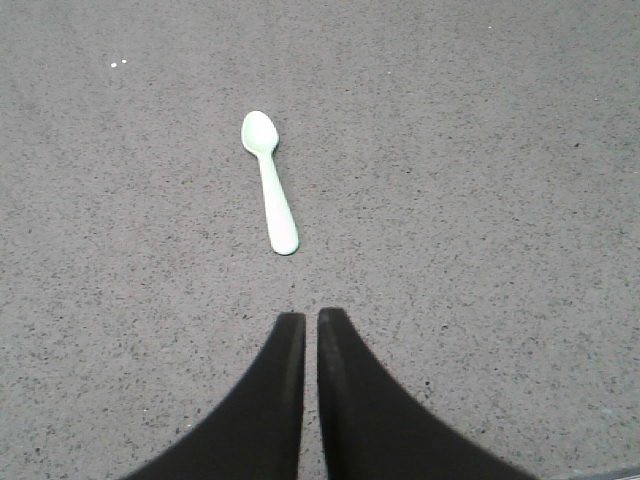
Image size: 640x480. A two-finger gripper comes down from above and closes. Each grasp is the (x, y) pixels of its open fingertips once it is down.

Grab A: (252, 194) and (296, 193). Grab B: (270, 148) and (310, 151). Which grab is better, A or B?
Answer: A

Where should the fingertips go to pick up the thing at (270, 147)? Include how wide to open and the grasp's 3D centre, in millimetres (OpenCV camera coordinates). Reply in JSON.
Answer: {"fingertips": [[250, 181], [289, 175]], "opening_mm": 35, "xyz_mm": [-34, -35, 432]}

